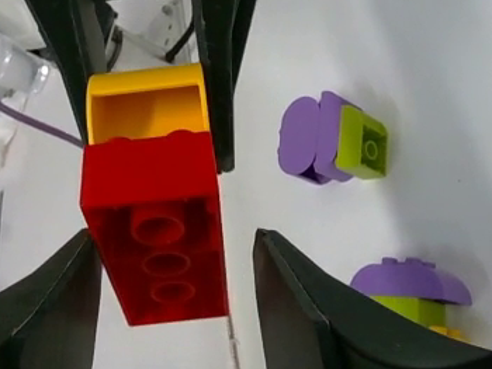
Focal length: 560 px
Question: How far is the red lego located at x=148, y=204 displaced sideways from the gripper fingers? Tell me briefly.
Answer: Just about 6 mm left.

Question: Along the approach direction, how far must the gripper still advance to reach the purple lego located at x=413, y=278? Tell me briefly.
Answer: 74 mm or so.

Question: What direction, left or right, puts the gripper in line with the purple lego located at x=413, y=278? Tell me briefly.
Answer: Right, no doubt.

